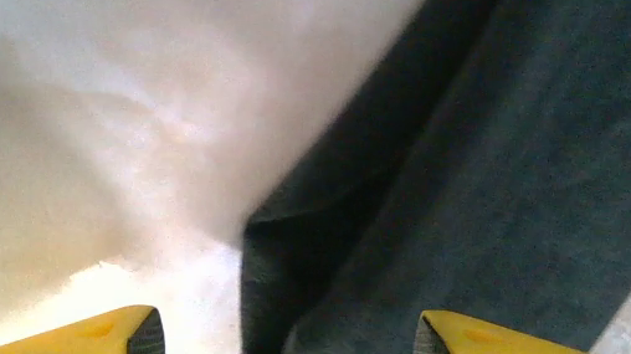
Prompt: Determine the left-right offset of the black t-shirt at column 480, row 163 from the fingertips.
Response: right 5.2 cm

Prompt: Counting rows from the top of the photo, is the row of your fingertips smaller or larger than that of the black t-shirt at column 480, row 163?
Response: larger

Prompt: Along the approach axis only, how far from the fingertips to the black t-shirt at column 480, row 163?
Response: 4.9 cm

